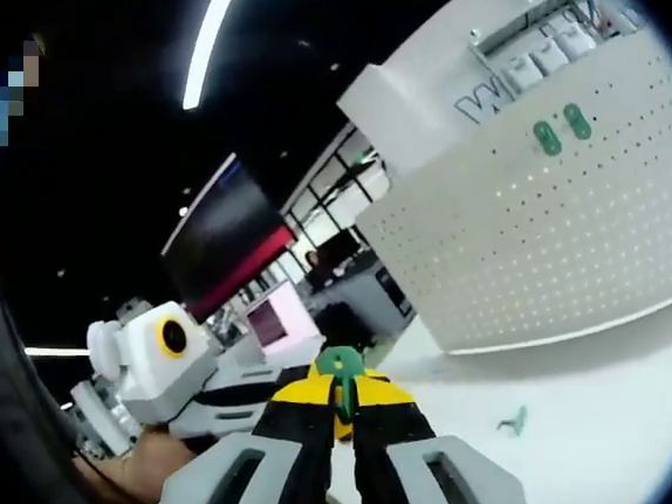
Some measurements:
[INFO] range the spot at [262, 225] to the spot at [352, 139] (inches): 138
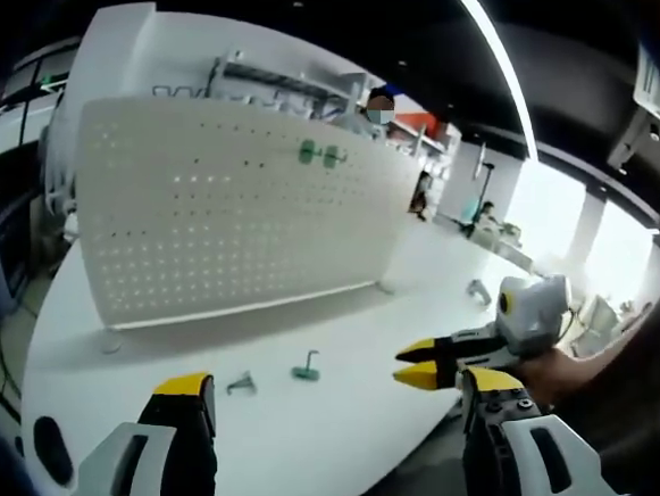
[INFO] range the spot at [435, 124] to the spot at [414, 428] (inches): 201
